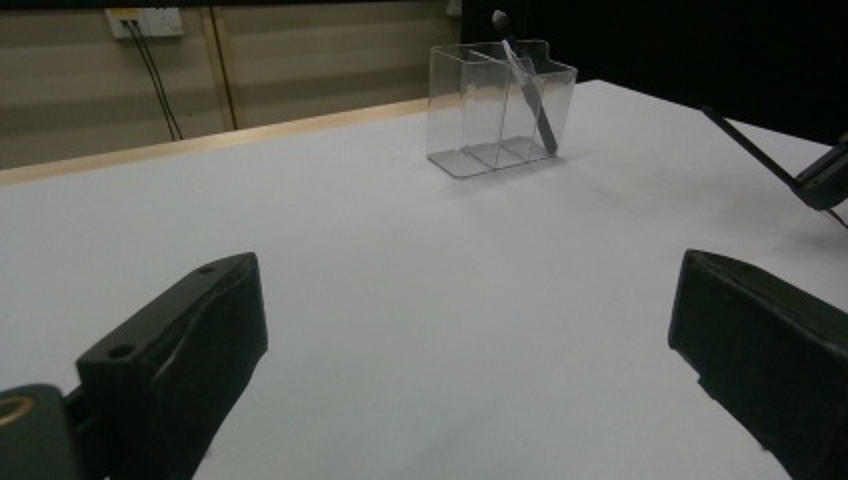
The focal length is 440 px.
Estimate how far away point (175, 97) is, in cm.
130.4
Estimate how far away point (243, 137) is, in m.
0.498
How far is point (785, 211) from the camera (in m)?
0.368
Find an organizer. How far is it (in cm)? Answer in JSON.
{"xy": [499, 105], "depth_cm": 36.4}
